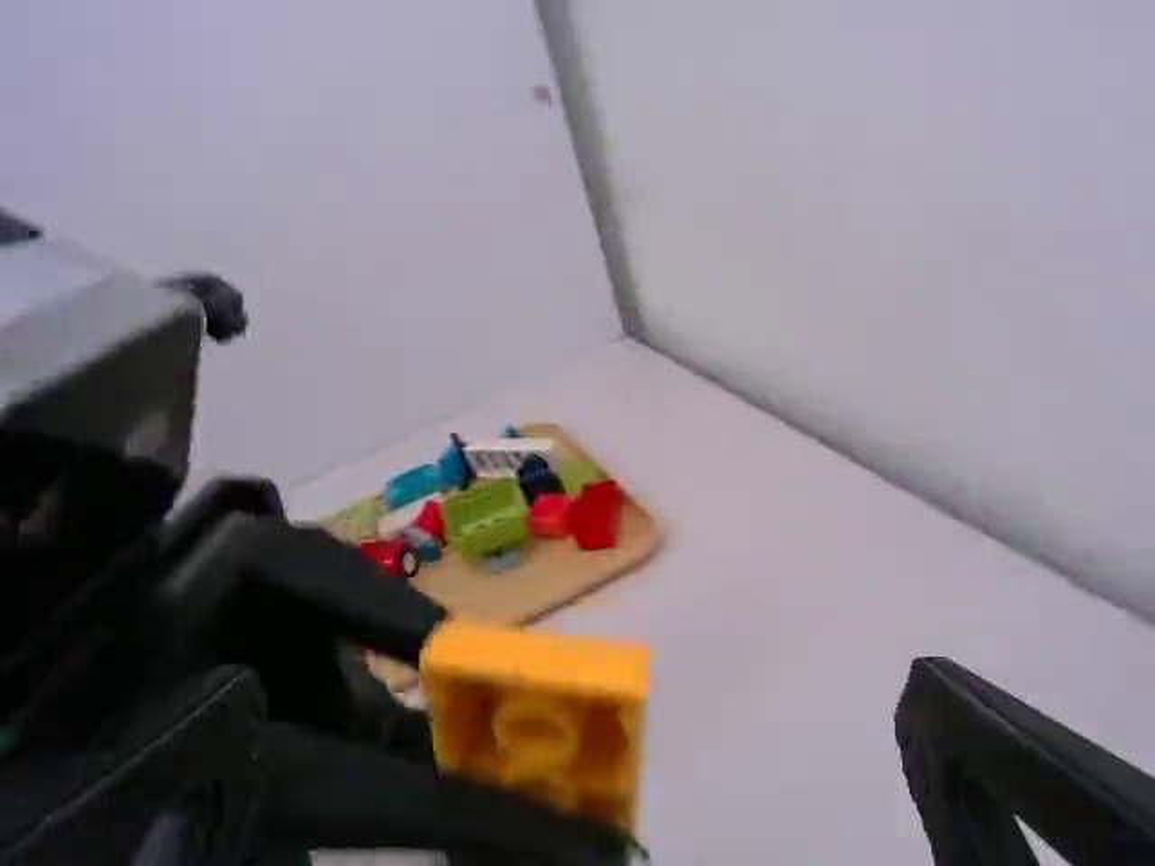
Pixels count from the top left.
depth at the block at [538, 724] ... 10.6 cm
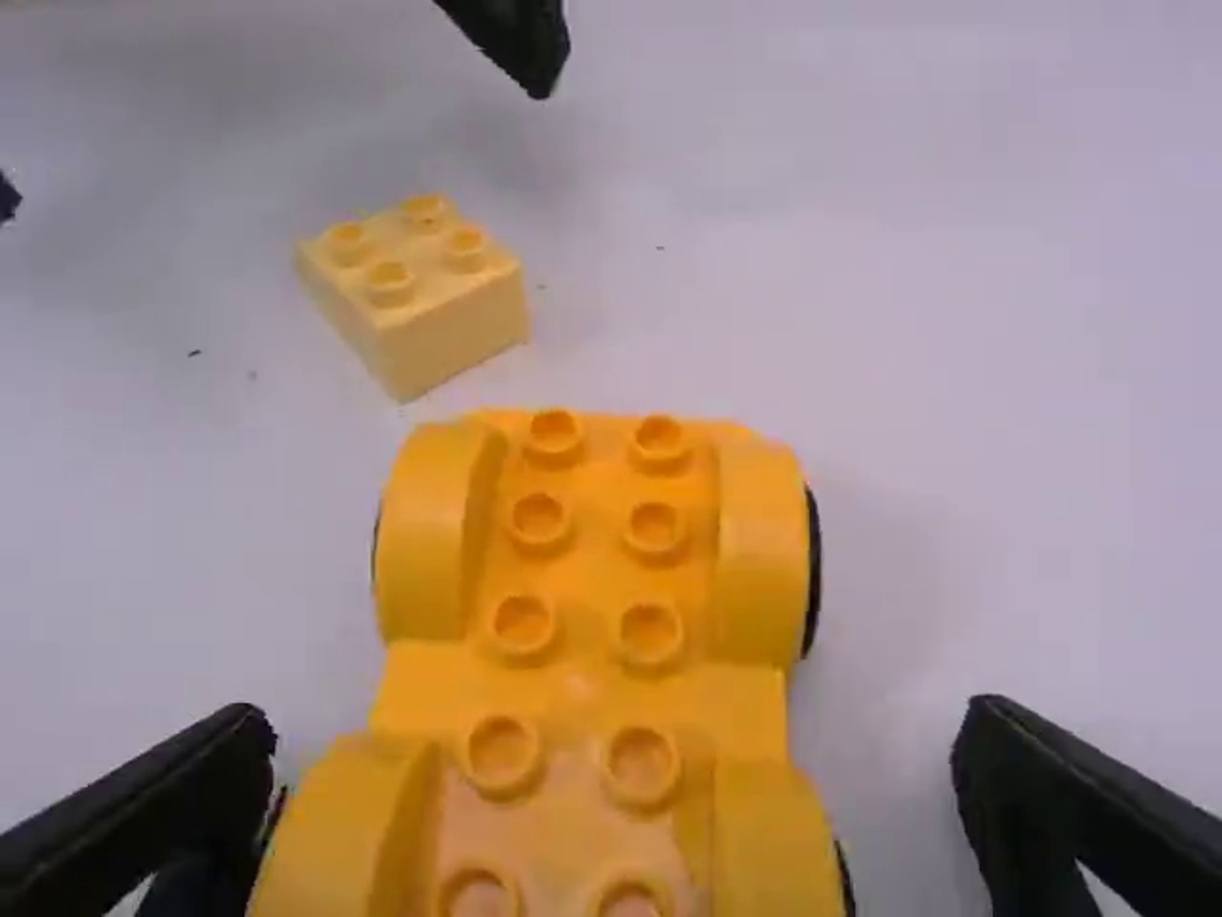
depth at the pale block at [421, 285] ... 14.3 cm
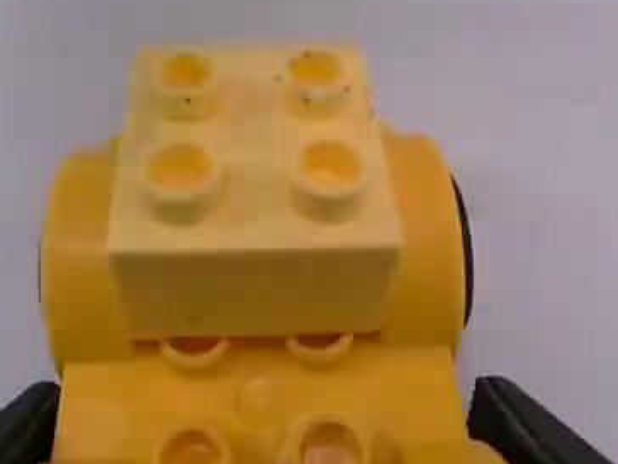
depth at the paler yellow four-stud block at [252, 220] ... 7.6 cm
